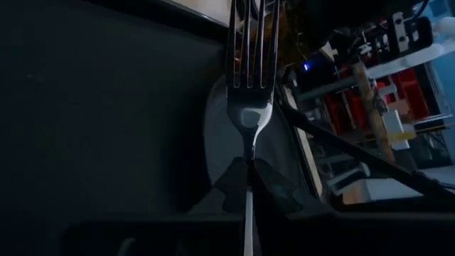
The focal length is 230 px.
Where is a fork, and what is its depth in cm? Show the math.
Position in the image: (250, 89)
Edges: (226, 81), (273, 83)
Size in pixels = √((273 - 226)² + (83 - 81)²) = 47 px
True size ≈ 2.3 cm
Distance = focal length · true size / size in pixels = 230 · 2.3 / 47 = 11.3 cm
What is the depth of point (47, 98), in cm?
15.4
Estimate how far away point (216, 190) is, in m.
0.071
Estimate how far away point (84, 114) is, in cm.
17.1
